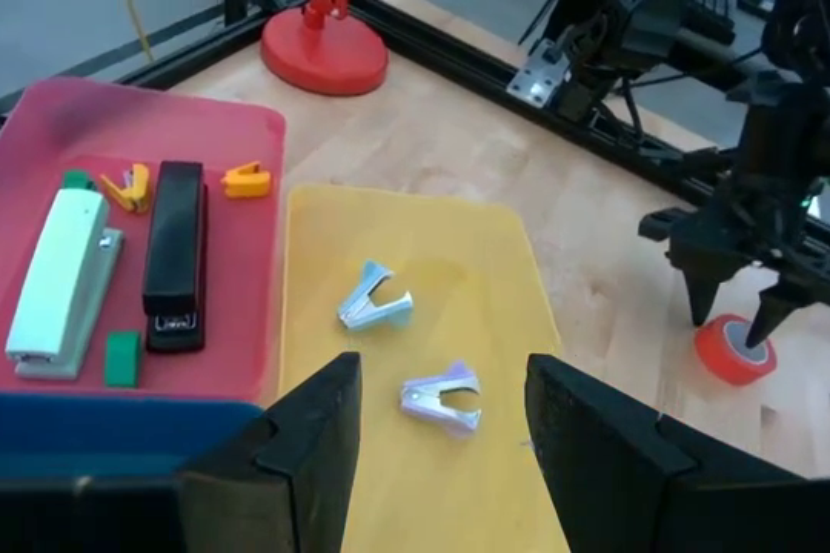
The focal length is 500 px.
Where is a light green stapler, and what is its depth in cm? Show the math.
Position in the image: (60, 284)
Endpoints: (34, 377), (96, 192)
Span in the image = √((96 − 34)² + (377 − 192)²) = 195 px
Real span ≈ 12.2 cm
Distance = focal length × real span ÷ span in the image = 500 × 12.2 ÷ 195 = 31.3 cm
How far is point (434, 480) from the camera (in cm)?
32.4
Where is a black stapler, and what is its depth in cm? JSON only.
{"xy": [175, 252], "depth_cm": 31.7}
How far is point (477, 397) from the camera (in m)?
0.37
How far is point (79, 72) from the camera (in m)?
1.78
